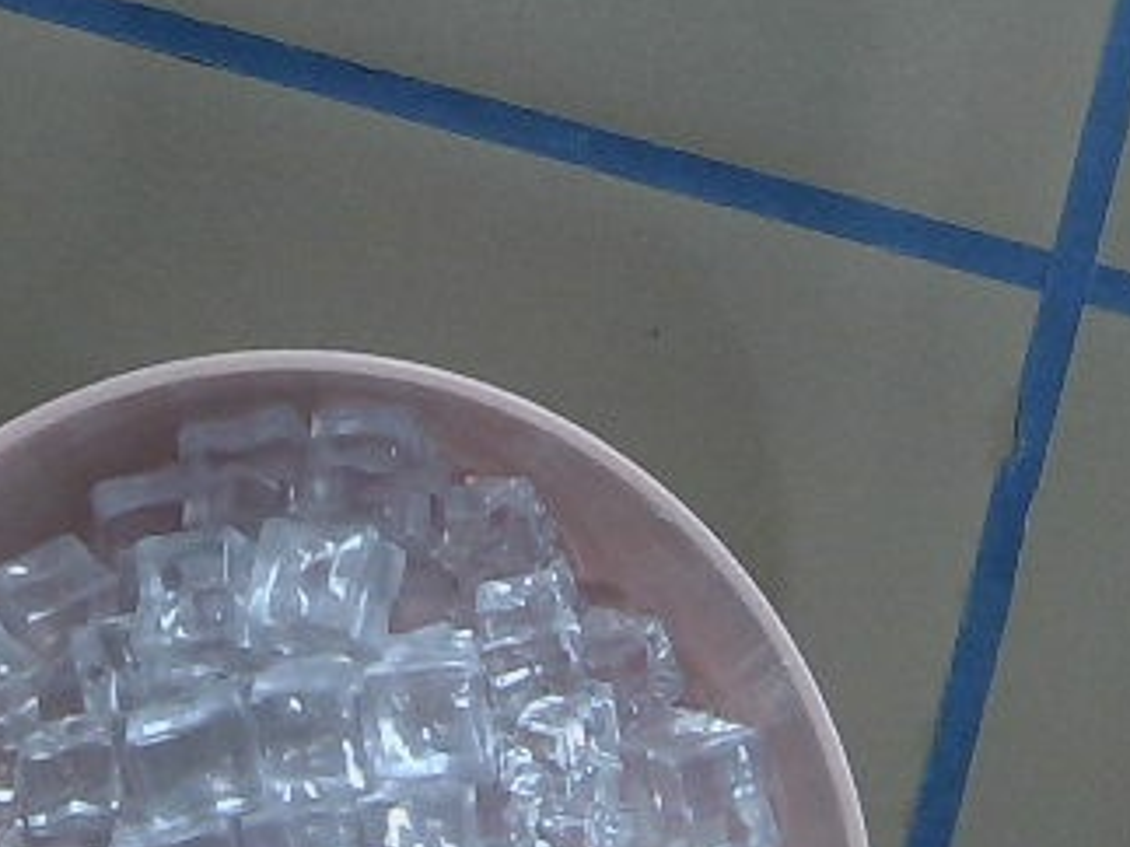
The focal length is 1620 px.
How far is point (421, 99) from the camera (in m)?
0.383
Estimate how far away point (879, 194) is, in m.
0.382
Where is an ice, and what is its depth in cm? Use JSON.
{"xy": [54, 589], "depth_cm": 33.2}
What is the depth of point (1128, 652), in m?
0.374
